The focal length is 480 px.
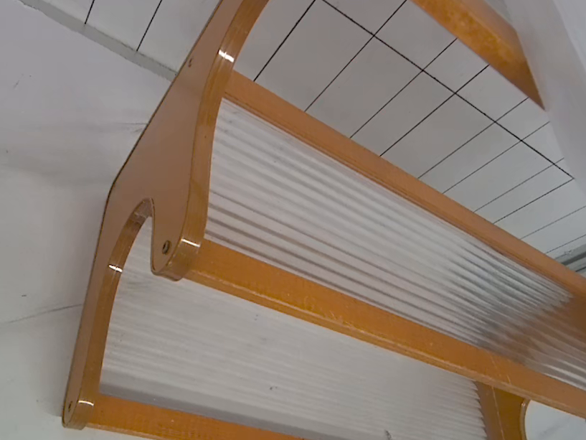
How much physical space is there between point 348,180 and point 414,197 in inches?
2.74

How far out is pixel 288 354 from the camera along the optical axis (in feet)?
1.419

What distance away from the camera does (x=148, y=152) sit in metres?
0.305

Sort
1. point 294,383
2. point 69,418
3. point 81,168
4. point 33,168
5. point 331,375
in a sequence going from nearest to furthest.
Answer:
point 69,418
point 33,168
point 81,168
point 294,383
point 331,375

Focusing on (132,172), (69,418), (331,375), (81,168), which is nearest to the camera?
(69,418)

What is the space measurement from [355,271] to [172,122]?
0.475ft

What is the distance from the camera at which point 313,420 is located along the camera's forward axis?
41.8 centimetres

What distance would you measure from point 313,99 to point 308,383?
32.2cm

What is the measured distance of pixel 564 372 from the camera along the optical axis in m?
0.426

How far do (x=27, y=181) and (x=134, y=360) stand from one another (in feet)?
0.505

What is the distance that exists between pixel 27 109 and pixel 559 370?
0.480 m

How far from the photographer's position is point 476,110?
0.646m

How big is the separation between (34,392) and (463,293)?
0.316m

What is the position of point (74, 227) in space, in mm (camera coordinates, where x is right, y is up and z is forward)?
(-172, -5, 358)

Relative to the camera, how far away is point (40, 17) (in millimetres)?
431

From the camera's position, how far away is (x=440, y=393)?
0.551 meters

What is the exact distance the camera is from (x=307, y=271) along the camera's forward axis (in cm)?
28.9

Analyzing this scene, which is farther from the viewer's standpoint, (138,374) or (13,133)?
(13,133)

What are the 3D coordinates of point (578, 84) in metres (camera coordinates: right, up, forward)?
(0.096, 0.042, 0.187)

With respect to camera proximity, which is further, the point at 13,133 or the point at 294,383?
the point at 294,383

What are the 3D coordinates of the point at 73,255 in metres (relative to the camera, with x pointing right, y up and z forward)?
(-0.168, -0.026, 0.347)

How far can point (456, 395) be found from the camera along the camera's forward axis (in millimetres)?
570
